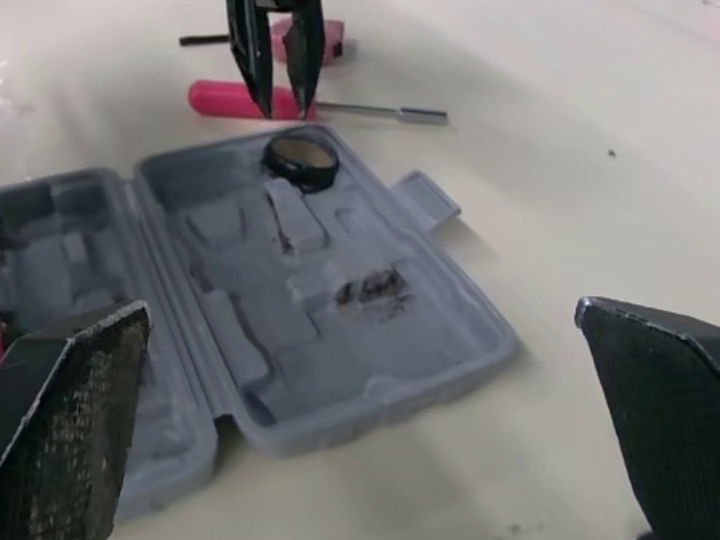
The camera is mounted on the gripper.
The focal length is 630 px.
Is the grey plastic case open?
Yes, the grey case is lying open.
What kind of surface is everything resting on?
A plain, pale tabletop
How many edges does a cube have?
Twelve edges
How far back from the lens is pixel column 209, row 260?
11.8 inches.
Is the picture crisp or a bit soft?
It is a bit soft and blurry, with little fine detail.
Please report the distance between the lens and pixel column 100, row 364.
3.1 inches.
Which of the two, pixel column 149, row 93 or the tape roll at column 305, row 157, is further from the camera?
Pixel column 149, row 93.
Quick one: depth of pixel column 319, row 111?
16.5 inches.
